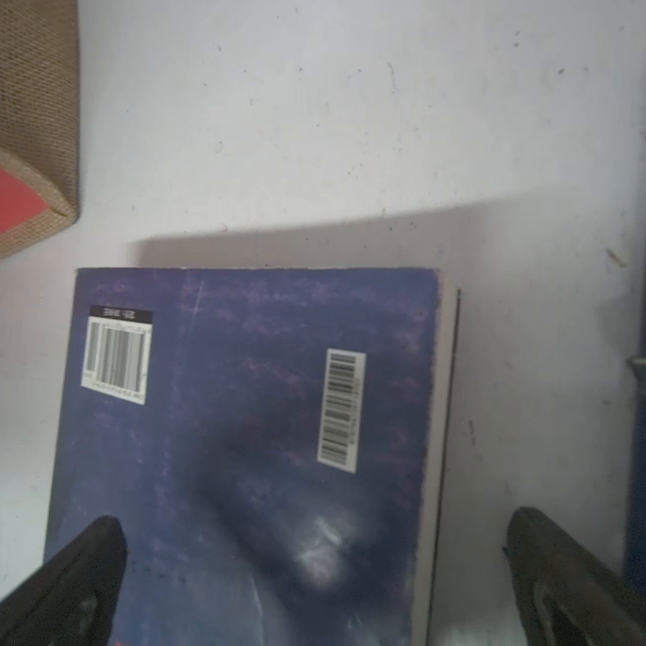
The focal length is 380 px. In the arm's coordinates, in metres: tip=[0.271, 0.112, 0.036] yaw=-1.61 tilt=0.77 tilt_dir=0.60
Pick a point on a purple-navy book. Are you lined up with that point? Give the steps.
Purple-navy book: at (250, 435)
Going straight down, the gripper lands at: (288, 534)
Offset right in the picture ≈ -0.007 m
Offset up in the picture ≈ 0.023 m
Picture right, in the arm's axes = (cos(yaw), sin(yaw)) = (cos(-1.61), sin(-1.61)) = (-0.039, -0.999)
Picture up, in the arm's axes = (-sin(yaw), cos(yaw)) = (0.999, -0.039)
Move = offset right × picture right + offset up × picture up = -0.007 × (-0.039, -0.999) + 0.023 × (0.999, -0.039) = (0.023, 0.006) m
Target = tip + move = (0.271, 0.112) + (0.023, 0.006) = (0.294, 0.118) m
Length of the move = √(0.023² + 0.006²) = 0.024 m
Lined up (within 0.02 m)? 0.024 ≥ 0.02, so no
